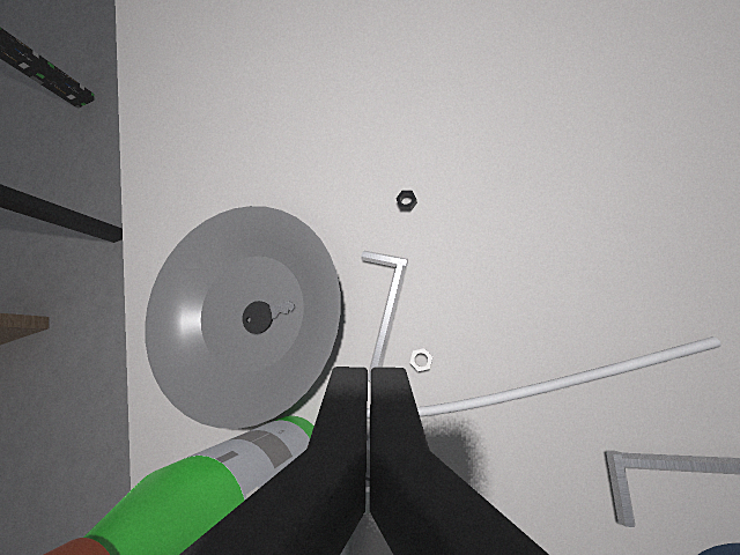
Q1. Work out which of the plate @ (213, 306) and the nut @ (414, 362) is closer to the camera. Reply in plain English.
A1. The nut is closest.

Q2. Which is nearer to us in this shot, point (385, 191) or the bottle @ (193, 493)? Reply in plain English.
A2. It's the bottle @ (193, 493).

Q3. Tell me the distance from the camera to the hex key @ (390, 302). Reply in plain English.
A3. It's about 21.2 cm away.

Q4. Which object has the greater depth, point (185, 417) or point (26, 267)? Reply in plain English.
A4. My answer is point (26, 267).

Q5. How far into the scene is point (642, 84), counting from the camera? Reply in plain English.
A5. It's roughly 20.9 cm from the lens.

Q6. Check whether point (34, 229) lies at a greater depth than point (459, 254). Write 1 for yes and 0 for no.
A6. 1

